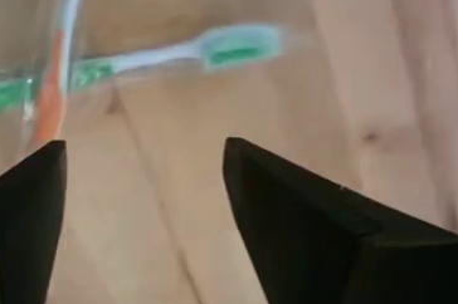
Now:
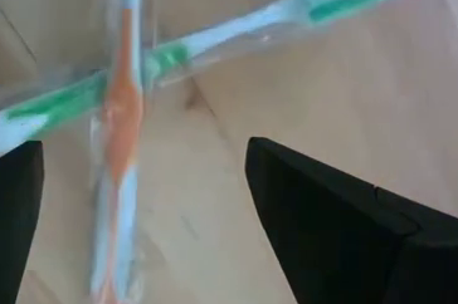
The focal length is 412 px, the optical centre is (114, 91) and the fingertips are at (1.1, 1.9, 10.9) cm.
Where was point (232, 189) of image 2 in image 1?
[138, 185]
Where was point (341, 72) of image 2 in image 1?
[234, 105]
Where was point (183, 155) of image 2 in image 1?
[99, 150]
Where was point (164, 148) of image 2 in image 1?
[84, 142]
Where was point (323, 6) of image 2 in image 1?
[222, 53]
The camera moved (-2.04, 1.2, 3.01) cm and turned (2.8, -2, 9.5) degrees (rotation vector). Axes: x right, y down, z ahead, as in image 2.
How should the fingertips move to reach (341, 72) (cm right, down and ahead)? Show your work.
Match in image 1: (234, 105)
Lens distortion: small
Without the rotation = (234, 105) rotated by (-2.8, 2, -9.5) degrees = (252, 104)
Disparity in x = 252 - 341 = -89 px
Pixels from centre = 252 - 114 = 138 px
Depth = (focal length * move right - pixels from centre * move ahead) / disparity = (412 * (-2.04) - 138 * 3.01) / (-89) = (-840.48 - 415.38) / (-89) = -1255.86 / (-89) = 14.1 cm
Right of the camera = (x - centre x) * depth / focal length = (341 - 114) * 14.1 / 412 = 7.8 cm
Down from the camera = (y - centre y) * depth / focal length = (72 - 91) * 14.1 / 412 = -0.7 cm
Offset = (right, down, depth) - fingertips = (7.8, -0.7, 14.1) - (1.1, 1.9, 10.9) = (6.7, -2.6, 3.2) cm
Would closing now pinch that exact spot? no
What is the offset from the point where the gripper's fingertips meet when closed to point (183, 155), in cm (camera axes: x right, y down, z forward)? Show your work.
Match in image 1: (99, 150)
Lens distortion: small
Without the rotation = (99, 150) rotated by (-2.8, 2, -9.5) degrees = (125, 171)
Disparity in x = 125 - 183 = -58 px
Pixels from centre = 125 - 114 = 11 px
Depth = (focal length * move right - pixels from centre * move ahead) / disparity = (412 * (-2.04) - 11 * 3.01) / (-58) = (-840.48 - 33.11) / (-58) = -873.59 / (-58) = 15.1 cm
Right of the camera = (x - centre x) * depth / focal length = (183 - 114) * 15.1 / 412 = 2.5 cm
Down from the camera = (y - centre y) * depth / focal length = (155 - 91) * 15.1 / 412 = 2.3 cm
Offset = (right, down, depth) - fingertips = (2.5, 2.3, 15.1) - (1.1, 1.9, 10.9) = (1.4, 0.4, 4.2) cm
Would closing now pinch that exact spot? no
